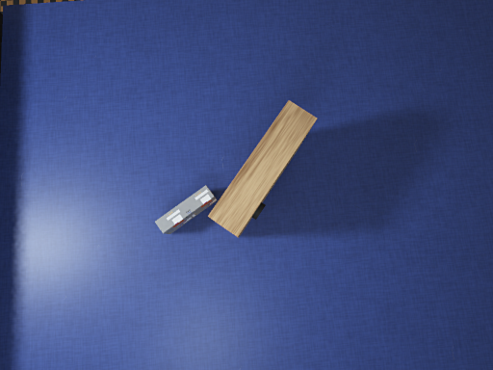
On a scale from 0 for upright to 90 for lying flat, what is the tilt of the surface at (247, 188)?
90 degrees
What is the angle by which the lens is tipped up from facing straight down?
10 degrees
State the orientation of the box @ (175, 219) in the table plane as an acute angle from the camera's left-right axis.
36 degrees
